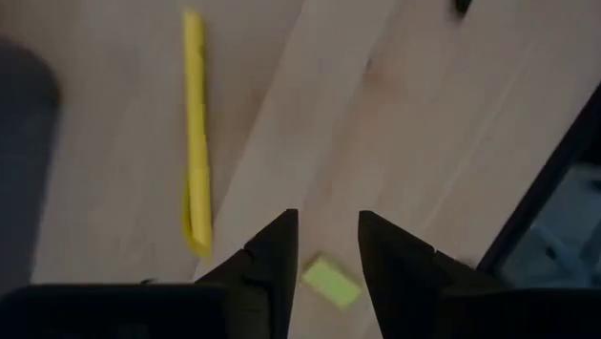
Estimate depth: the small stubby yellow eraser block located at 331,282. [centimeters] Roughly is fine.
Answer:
22 cm
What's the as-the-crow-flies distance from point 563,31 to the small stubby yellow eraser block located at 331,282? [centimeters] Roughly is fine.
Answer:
22 cm
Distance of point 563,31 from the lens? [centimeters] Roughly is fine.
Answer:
19 cm
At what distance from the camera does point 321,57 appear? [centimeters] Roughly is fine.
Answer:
17 cm
